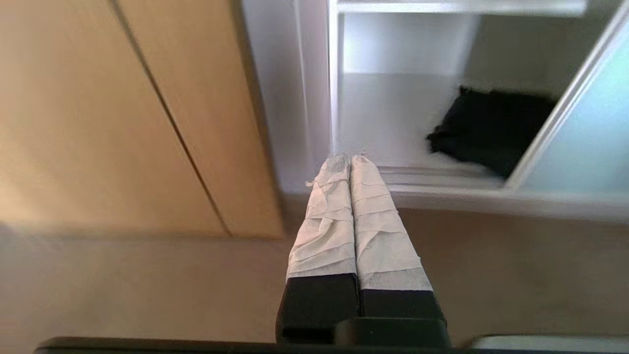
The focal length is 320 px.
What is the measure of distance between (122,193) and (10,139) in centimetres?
22.6

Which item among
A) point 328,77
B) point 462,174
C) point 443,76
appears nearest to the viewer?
point 328,77

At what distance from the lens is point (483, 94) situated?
1040mm

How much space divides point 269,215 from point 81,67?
46.8 cm

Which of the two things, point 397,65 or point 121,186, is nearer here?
point 121,186

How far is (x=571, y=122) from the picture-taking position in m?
0.692

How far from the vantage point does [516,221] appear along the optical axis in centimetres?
89.5

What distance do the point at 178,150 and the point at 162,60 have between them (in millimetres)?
196

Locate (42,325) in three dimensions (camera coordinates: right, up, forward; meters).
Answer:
(-0.680, -0.363, 0.788)

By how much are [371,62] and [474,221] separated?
0.694m

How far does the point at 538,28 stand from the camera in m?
1.070

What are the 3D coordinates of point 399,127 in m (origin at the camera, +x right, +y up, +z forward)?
(0.274, 0.173, 1.048)

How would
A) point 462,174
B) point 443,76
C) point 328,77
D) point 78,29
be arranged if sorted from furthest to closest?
point 443,76 > point 462,174 > point 328,77 > point 78,29

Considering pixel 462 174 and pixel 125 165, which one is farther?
pixel 462 174

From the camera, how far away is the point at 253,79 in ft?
1.789

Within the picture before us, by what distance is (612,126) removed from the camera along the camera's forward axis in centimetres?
69.2

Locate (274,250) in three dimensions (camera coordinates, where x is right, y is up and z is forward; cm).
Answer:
(-11.3, -19.0, 87.4)

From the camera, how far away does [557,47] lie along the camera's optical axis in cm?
110.1

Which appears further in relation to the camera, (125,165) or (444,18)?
(444,18)

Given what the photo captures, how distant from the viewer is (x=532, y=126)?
2.914ft

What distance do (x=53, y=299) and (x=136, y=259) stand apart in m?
0.218

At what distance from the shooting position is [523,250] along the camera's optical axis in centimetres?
83.6

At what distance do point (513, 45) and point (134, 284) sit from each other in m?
1.432
